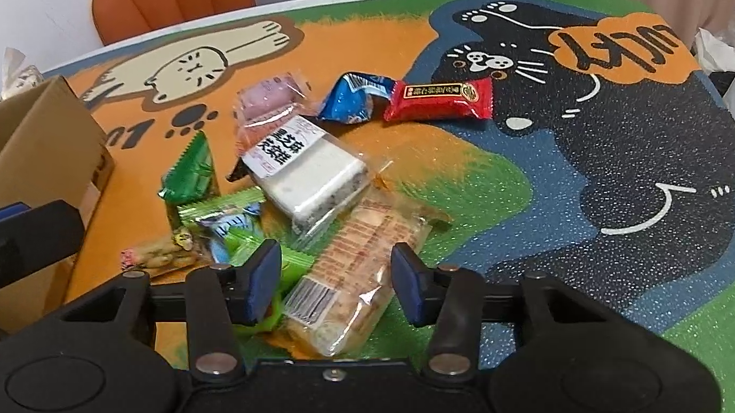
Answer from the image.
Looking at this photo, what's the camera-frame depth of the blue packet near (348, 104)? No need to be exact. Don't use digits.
two hundred sixty-three millimetres

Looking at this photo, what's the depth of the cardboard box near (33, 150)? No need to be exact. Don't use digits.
two hundred twenty-two millimetres

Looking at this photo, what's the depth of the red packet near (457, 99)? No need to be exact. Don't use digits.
two hundred forty-four millimetres

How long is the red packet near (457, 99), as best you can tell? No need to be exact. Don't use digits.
sixty-eight millimetres

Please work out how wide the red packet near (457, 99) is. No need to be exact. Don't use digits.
twenty-four millimetres

